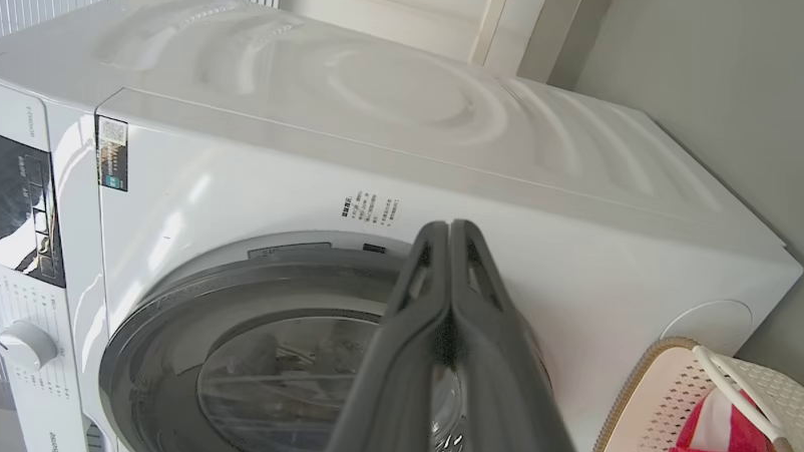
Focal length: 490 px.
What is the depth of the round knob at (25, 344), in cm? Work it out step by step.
Physical size ≈ 5.3 cm
Opposite edges: (6, 325), (45, 364)
Size in pixels = √((45 − 6)² + (364 − 325)²) = 55 px
Depth = focal length × physical size / size in pixels = 490 × 5.3 / 55 = 47.2 cm
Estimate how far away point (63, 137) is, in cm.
39.0
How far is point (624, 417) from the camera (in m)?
0.56
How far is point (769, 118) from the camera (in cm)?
61.5
